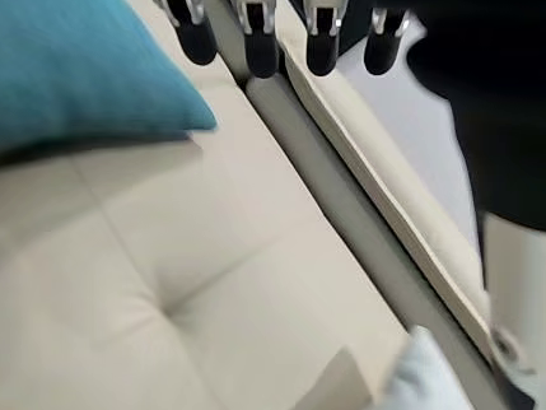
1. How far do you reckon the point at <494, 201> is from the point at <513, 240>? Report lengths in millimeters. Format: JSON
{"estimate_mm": 11}
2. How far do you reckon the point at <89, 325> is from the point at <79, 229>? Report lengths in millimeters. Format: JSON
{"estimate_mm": 98}
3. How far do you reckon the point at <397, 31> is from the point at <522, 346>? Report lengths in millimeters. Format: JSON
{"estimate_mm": 124}
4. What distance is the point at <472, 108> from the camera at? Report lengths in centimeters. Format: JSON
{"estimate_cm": 6.6}
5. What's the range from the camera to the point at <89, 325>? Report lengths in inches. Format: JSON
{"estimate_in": 15.7}
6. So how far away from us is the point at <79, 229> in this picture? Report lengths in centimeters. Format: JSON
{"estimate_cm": 43.2}
